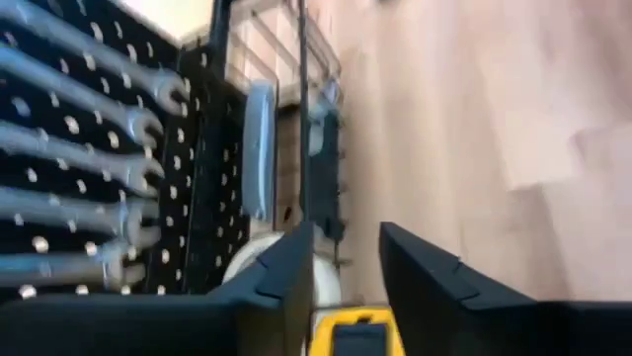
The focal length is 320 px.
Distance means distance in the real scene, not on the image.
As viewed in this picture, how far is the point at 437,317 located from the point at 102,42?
0.909 feet

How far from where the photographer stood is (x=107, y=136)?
0.218 meters

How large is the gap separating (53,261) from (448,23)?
0.356 metres

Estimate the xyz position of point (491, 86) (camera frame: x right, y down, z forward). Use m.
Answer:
(0.141, -0.077, 0.260)

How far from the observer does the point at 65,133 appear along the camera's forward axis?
0.197 m

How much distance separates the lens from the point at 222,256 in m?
0.290

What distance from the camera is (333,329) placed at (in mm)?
152

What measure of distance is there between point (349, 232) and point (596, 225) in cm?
17.6

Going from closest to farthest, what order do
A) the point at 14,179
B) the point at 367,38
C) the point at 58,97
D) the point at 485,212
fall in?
the point at 14,179, the point at 58,97, the point at 485,212, the point at 367,38

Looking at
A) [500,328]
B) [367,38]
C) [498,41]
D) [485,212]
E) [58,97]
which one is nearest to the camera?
[500,328]

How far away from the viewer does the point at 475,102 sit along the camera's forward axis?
263mm

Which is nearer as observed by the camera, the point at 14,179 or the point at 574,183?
the point at 14,179

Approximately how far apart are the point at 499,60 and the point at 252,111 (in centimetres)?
22.8

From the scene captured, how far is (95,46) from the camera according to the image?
0.734ft

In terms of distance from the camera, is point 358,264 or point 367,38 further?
point 367,38

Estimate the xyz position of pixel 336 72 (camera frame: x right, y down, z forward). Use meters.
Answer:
(0.019, -0.120, 0.355)

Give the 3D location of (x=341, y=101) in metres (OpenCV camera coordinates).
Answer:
(0.023, -0.085, 0.339)

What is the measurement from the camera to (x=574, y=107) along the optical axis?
22.5cm

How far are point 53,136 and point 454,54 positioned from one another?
310mm

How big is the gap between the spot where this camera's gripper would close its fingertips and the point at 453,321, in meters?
0.054

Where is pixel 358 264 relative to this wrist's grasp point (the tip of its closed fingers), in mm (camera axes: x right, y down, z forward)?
(25, 53, 168)

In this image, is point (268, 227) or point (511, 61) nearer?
point (511, 61)

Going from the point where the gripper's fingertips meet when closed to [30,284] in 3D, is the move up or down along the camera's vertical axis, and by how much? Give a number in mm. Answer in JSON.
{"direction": "down", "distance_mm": 37}

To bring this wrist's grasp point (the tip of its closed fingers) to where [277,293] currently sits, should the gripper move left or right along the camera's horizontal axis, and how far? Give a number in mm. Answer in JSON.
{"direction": "left", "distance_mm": 18}

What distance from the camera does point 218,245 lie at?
289 mm

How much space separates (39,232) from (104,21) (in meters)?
0.158

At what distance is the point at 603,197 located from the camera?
0.664ft
